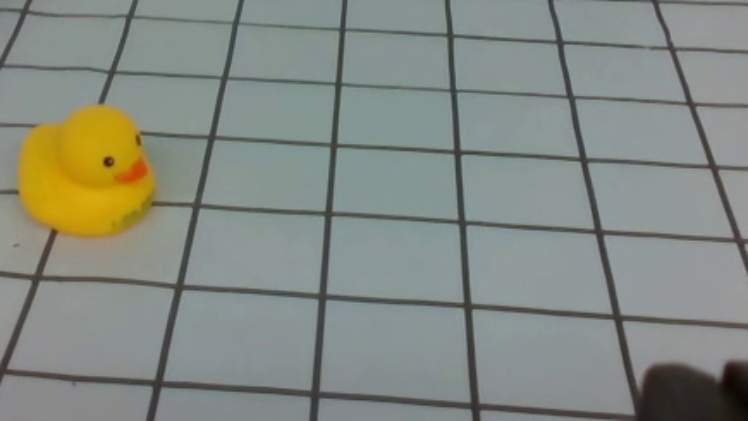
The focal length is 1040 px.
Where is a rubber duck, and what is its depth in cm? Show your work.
Pixel: (85, 172)
Endpoints: (21, 196), (145, 155)
Size in the image = sqrt((145 - 21)^2 + (196 - 155)^2) = 131 px
Actual size ≈ 4.3 cm
Distance from the camera = focal length * actual size / size in the image = 1040 * 4.3 / 131 = 34.1 cm
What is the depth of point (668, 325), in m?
0.321
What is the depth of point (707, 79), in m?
0.413
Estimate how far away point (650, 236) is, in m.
0.349
